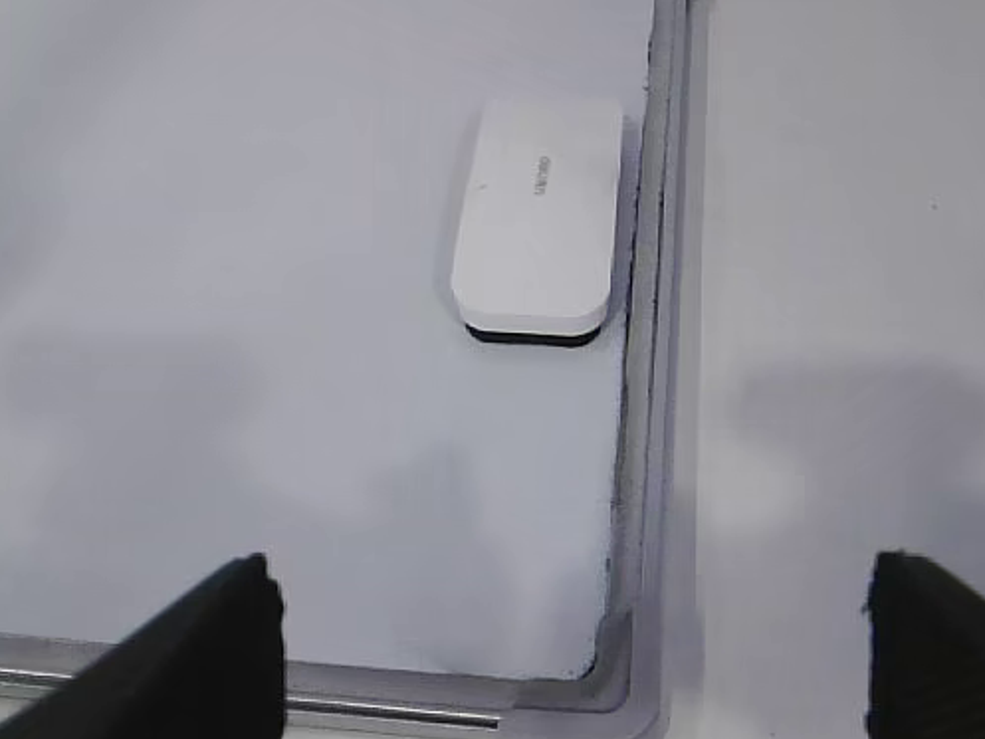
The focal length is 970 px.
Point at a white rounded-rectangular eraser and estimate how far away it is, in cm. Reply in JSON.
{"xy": [532, 270], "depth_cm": 37.2}
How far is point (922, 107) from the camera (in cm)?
48.7
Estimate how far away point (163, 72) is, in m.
0.49
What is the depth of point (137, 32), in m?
0.51
